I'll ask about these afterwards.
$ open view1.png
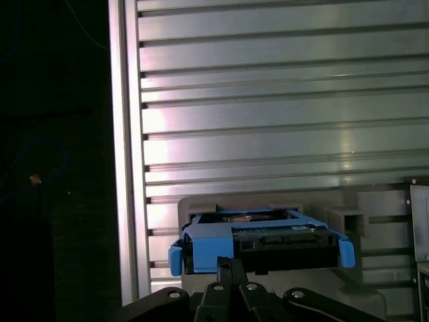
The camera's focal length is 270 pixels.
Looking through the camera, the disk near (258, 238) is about 17.4 cm away.
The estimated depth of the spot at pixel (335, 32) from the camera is 33.3 cm.
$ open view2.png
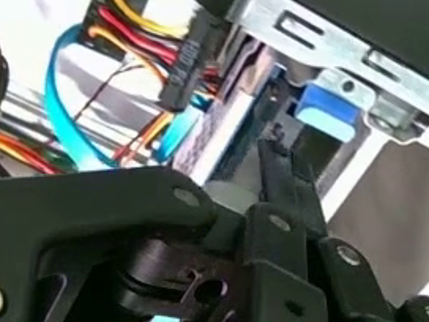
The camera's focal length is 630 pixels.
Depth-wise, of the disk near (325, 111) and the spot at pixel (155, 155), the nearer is the disk near (325, 111).
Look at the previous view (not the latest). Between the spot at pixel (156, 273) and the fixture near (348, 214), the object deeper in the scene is the spot at pixel (156, 273).
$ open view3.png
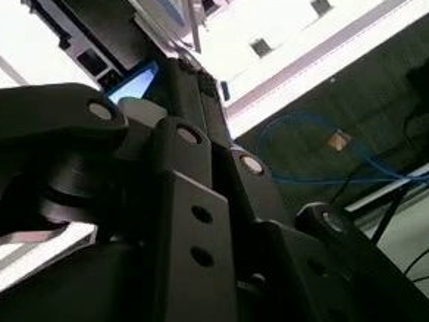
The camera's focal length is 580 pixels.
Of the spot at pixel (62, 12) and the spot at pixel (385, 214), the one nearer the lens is the spot at pixel (62, 12).
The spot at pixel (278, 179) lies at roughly 142.6 cm from the camera.
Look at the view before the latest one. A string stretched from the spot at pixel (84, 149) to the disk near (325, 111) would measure 6.4 cm.
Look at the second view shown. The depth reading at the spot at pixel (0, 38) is 33.0 cm.
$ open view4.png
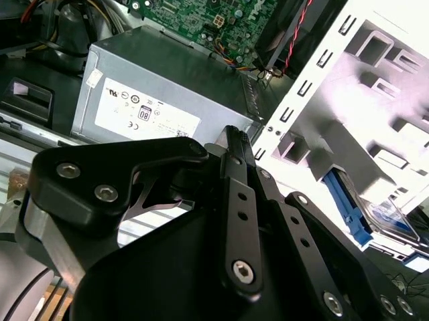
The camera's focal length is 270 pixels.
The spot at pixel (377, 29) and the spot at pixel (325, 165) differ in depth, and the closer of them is the spot at pixel (377, 29).
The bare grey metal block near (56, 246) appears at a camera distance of 7.0 cm.
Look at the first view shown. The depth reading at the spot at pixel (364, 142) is 32.6 cm.
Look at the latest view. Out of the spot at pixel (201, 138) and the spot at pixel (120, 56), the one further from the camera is the spot at pixel (201, 138).
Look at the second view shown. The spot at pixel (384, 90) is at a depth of 17.0 cm.
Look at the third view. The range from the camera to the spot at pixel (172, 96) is 14.2 cm.
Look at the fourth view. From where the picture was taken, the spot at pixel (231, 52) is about 31.7 cm away.
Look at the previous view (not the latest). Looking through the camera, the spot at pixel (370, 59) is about 126.1 cm away.
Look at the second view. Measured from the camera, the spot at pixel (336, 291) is 11.1 cm away.
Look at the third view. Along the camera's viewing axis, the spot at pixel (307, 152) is 138.5 cm out.
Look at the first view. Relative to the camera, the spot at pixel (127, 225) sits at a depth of 32.9 cm.
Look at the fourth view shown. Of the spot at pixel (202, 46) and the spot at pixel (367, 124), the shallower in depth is the spot at pixel (202, 46).
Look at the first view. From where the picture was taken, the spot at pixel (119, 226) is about 32.8 cm away.
